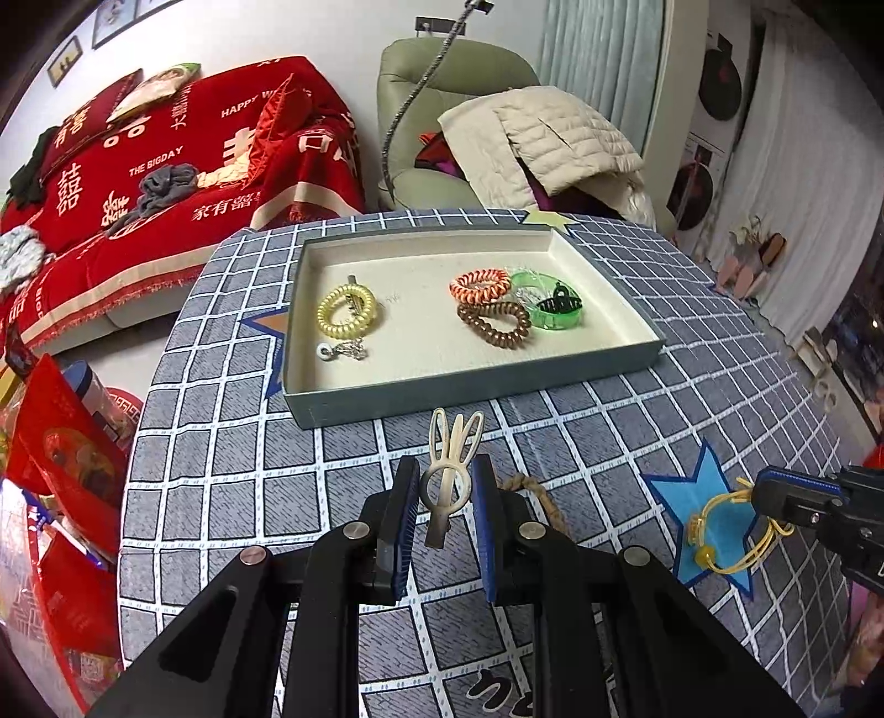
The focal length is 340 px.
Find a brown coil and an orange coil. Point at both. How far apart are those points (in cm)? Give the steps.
Brown coil: pixel (471, 315), depth: about 25.9 cm
Orange coil: pixel (495, 288), depth: about 26.6 cm
Gap across the image: about 3.2 cm
Depth gap = 26.6 - 25.9 = 0.7 cm
Total distance = sqrt(gap across the image^2 + depth gap^2) = sqrt(3.2^2 + 0.7^2) = 3.3 cm
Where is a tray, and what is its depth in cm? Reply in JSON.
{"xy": [428, 360], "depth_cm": 24.7}
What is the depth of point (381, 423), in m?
0.21
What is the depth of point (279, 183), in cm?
69.9
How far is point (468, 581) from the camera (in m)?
0.15
